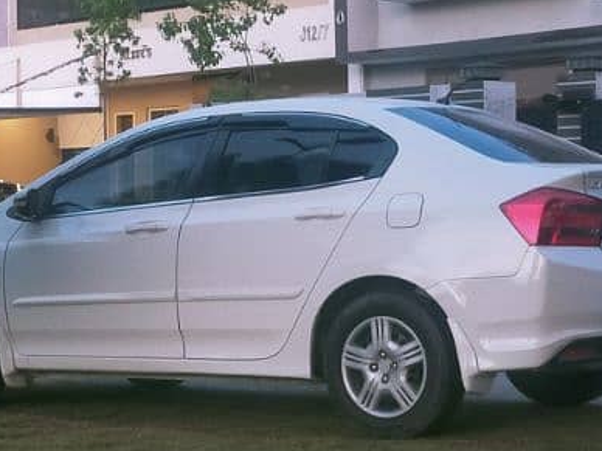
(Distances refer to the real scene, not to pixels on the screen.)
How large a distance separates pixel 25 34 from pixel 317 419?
23456mm

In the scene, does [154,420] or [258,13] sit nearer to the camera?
[154,420]

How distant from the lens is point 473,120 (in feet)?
28.6

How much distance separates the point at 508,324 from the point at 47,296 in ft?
8.93

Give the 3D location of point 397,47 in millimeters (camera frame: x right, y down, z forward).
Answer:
(1342, -2472, 23823)

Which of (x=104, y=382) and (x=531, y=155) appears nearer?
(x=531, y=155)

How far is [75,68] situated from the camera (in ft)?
99.4

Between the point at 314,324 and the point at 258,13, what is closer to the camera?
the point at 314,324

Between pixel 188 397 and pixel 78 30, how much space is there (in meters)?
17.6

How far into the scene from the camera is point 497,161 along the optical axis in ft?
26.4

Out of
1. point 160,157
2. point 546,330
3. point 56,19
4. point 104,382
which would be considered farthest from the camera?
point 56,19

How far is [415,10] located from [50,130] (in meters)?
11.7

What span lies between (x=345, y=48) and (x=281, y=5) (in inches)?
66.6

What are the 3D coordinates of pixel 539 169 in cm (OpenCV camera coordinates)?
(110, -26, 796)

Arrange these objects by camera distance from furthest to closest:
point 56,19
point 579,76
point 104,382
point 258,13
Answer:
point 56,19 → point 258,13 → point 579,76 → point 104,382

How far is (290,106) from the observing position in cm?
877

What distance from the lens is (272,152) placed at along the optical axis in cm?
870

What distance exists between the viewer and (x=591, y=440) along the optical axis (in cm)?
807

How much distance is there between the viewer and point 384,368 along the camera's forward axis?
26.4ft

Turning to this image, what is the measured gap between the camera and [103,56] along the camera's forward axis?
26.6 metres

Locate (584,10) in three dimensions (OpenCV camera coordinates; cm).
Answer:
(356, -272, 2173)

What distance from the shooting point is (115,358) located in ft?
29.4
